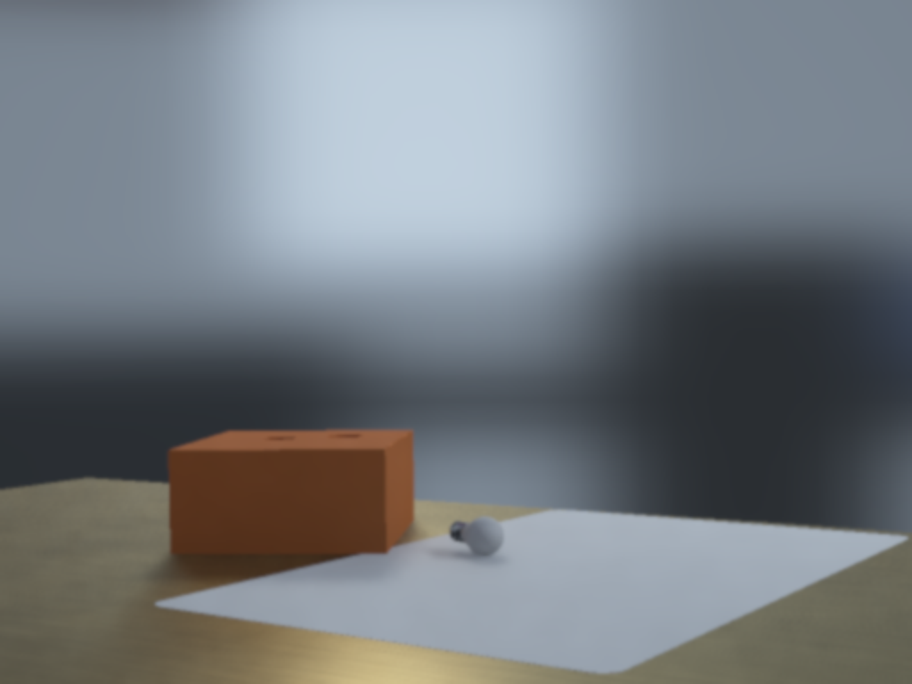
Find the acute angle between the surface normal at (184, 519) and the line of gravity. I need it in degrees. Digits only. 90
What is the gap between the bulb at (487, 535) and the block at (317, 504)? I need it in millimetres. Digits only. 41
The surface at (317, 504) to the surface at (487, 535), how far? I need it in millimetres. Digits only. 116
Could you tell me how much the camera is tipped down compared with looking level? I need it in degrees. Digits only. 1
